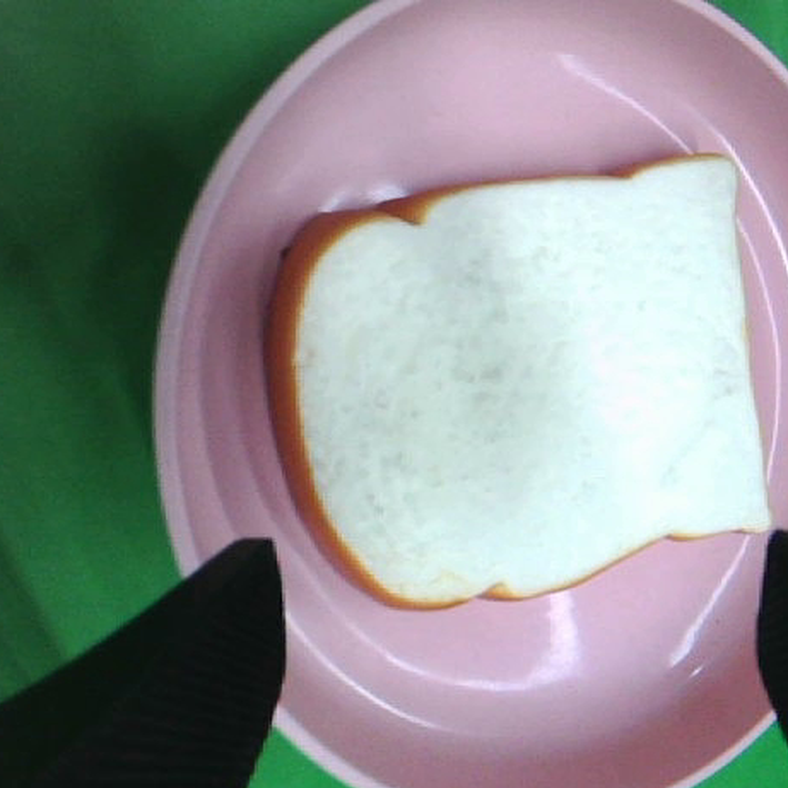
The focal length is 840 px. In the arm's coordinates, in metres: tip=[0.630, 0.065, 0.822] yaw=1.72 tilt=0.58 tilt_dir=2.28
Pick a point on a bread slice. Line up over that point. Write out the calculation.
Bread slice: at (523, 378)
Going straight down, the gripper lands at: (353, 496)
Offset right in the picture ≈ 0.042 m
Offset up in the picture ≈ 0.025 m
Picture right, in the arm's axes = (cos(yaw), sin(yaw)) = (cos(1.72), sin(1.72)) = (-0.149, 0.989)
Picture up, in the arm's axes = (-sin(yaw), cos(yaw)) = (-0.989, -0.149)
Move = offset right · picture right + offset up · picture up = 0.042 · (-0.149, 0.989) + 0.025 · (-0.989, -0.149) = (-0.031, 0.038) m
Target = tip + move = (0.630, 0.065) + (-0.031, 0.038) = (0.599, 0.103) m
Distance to move = √((-0.031)² + 0.038²) = 0.049 m
Lined up to begin with (within 0.02 m)? 0.049 ≥ 0.02, so no
